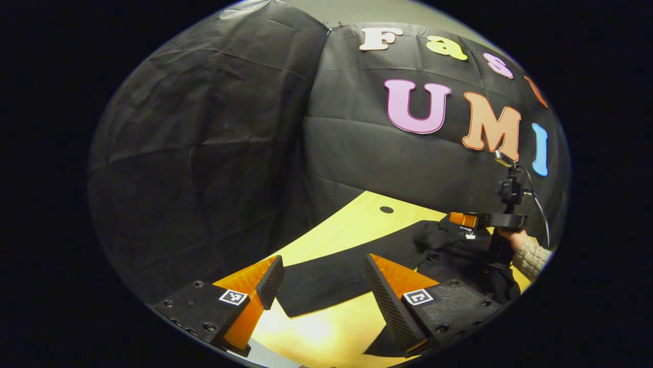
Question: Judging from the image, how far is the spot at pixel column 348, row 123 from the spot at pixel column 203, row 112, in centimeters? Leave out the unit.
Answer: 63.9

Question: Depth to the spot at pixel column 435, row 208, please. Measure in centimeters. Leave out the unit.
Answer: 61.0

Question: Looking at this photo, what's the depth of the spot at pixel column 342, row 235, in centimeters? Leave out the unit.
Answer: 37.9

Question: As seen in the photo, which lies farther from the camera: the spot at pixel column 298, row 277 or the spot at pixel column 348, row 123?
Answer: spot at pixel column 348, row 123

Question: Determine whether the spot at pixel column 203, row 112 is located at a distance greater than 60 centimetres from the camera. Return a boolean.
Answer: False

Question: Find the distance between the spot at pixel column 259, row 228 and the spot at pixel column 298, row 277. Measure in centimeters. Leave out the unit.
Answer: 48.7

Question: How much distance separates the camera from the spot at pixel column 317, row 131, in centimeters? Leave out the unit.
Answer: 82.1

